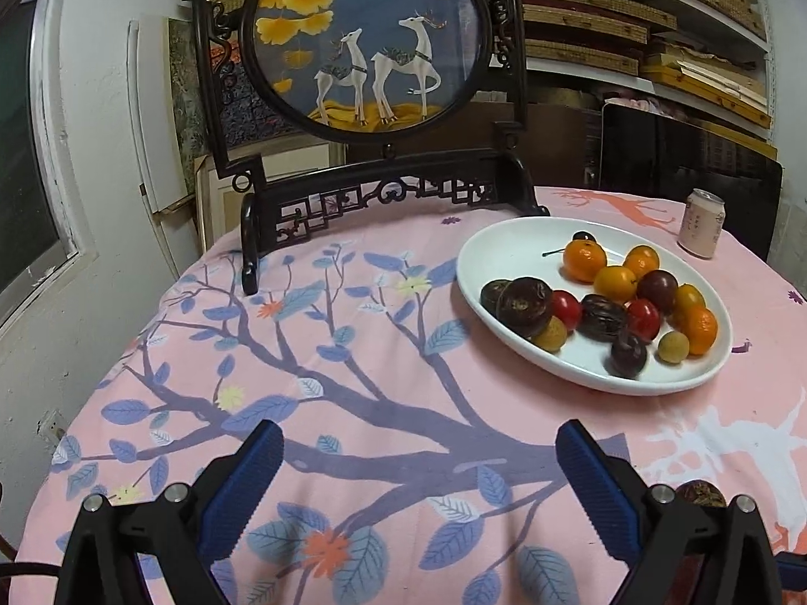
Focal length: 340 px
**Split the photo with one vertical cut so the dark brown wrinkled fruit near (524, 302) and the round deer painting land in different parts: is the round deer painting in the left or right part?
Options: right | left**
left

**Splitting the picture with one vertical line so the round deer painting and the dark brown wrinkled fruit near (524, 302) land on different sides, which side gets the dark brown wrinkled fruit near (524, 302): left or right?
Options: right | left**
right

